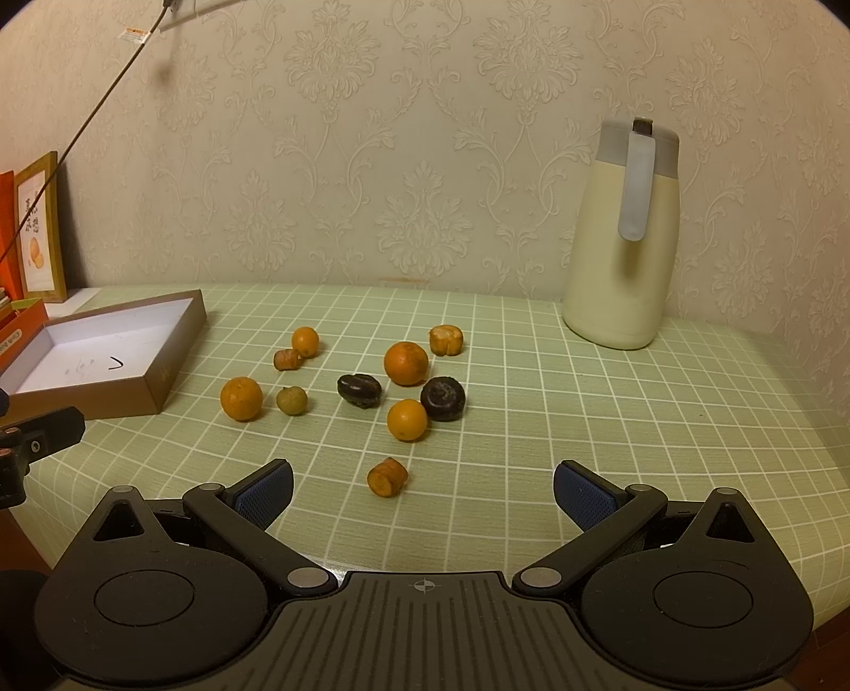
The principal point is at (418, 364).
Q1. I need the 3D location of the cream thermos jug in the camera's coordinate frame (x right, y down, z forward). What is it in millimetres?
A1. (195, -136, 331)

